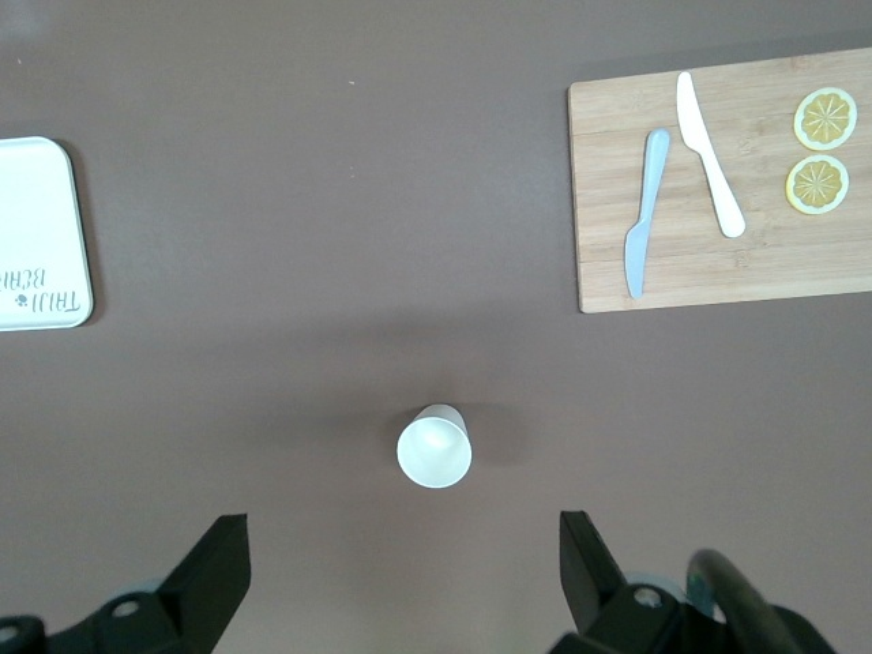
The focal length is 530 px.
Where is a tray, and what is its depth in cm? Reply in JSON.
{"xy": [41, 232], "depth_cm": 61.7}
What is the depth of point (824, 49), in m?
0.53
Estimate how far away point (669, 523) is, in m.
0.61
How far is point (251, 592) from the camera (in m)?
0.67
